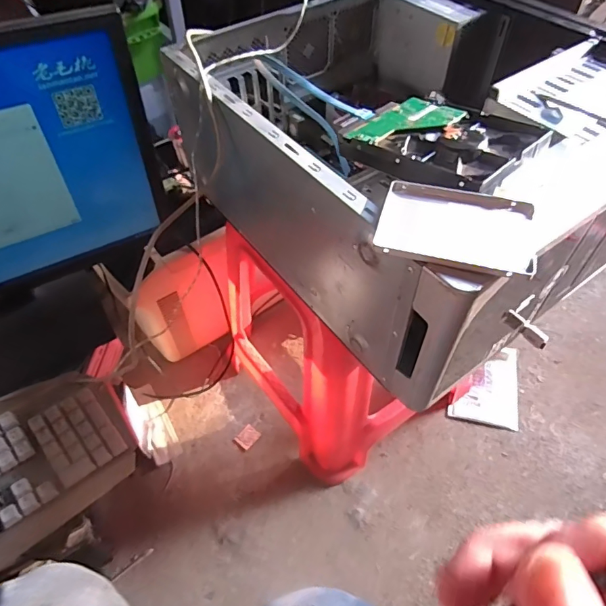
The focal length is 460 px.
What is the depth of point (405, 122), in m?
0.41
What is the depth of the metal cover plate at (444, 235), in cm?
31.4
